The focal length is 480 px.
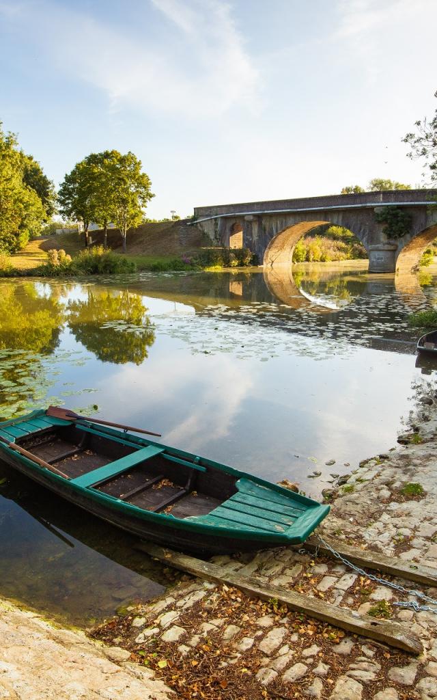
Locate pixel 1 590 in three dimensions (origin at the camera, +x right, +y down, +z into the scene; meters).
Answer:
(-1.83, 2.02, 4.08)

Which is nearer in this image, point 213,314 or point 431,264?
point 213,314

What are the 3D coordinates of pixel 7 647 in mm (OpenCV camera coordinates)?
(-1248, 1758, 2873)

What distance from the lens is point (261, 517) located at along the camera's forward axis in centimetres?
415

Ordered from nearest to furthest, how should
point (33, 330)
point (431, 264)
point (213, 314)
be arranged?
point (33, 330) < point (213, 314) < point (431, 264)

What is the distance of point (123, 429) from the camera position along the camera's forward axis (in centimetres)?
595

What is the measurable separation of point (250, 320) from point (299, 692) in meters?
13.1

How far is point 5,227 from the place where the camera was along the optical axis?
30047 mm

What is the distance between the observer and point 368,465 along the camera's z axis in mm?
5926

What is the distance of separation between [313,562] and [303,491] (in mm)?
1311

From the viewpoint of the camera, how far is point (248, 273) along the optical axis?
33.6 metres

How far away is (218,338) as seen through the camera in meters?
12.9

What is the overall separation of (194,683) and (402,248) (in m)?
30.2

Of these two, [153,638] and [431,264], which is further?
[431,264]

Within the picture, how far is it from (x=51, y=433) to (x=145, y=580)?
299 centimetres

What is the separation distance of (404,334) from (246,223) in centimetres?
2689

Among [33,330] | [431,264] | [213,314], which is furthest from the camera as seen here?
[431,264]

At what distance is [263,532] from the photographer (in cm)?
384

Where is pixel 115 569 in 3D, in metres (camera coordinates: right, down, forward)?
(-0.92, 1.95, 4.33)

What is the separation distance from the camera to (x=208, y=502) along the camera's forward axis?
487 cm

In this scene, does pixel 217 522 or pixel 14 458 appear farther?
pixel 14 458

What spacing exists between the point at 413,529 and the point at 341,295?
18115 mm

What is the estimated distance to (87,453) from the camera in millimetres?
6113
